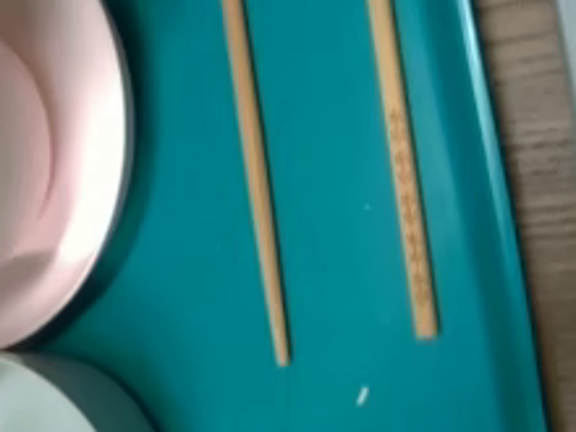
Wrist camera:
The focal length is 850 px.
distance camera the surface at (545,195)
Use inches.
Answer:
About 10.3in from the camera.
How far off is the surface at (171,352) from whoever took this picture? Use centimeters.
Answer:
Maybe 31.6cm.
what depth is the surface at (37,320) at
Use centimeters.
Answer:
31.3cm, roughly.
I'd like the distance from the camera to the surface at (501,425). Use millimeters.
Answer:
Looks like 272mm.
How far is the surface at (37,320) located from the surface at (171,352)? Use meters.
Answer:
About 0.052m apart.
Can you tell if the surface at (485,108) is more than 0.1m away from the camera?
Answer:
Yes
